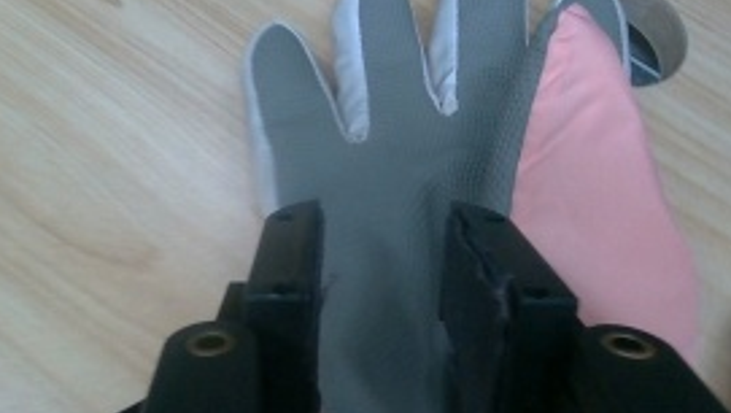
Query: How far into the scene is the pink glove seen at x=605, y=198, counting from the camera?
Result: 11.3 centimeters
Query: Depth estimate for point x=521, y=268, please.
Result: 8.2 centimeters
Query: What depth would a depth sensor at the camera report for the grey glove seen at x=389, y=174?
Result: 14.3 centimeters
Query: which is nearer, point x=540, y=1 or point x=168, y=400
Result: point x=168, y=400
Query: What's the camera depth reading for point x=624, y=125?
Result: 13.0 centimeters
